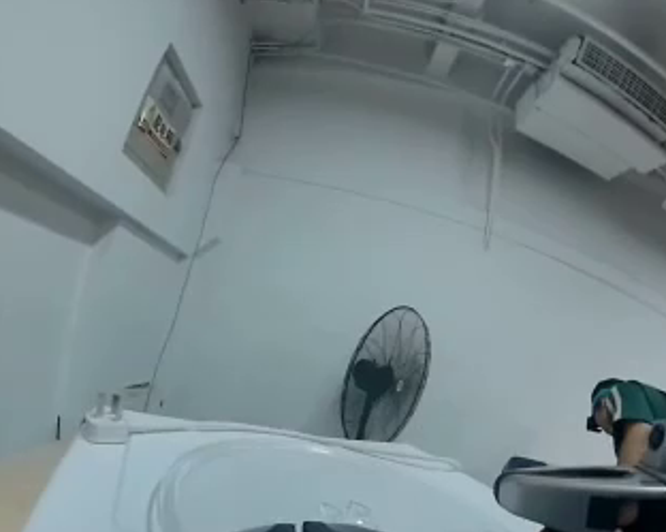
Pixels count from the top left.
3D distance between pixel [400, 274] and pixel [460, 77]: 5 feet.
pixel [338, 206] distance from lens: 7 feet.
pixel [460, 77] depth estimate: 7 feet.
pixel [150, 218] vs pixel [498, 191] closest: Pixel [150, 218].
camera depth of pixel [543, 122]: 6 feet.
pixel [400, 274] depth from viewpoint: 6 feet.
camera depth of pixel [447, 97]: 7 feet.
